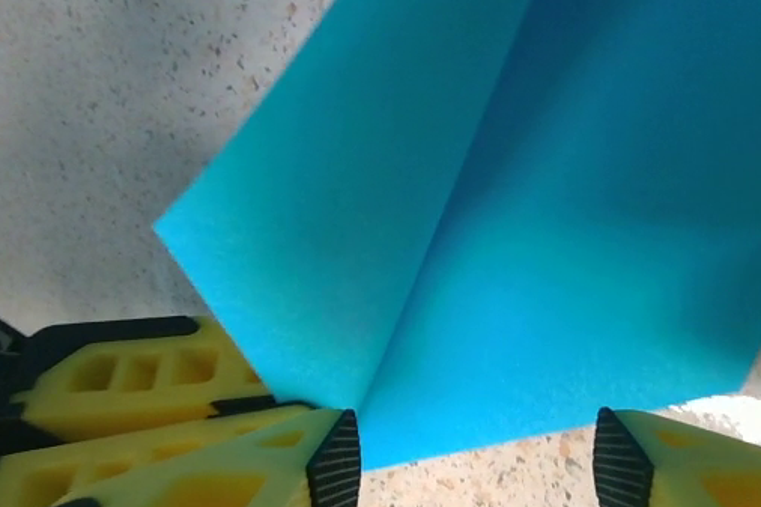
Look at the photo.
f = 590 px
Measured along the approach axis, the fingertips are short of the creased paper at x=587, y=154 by 3.4 cm.
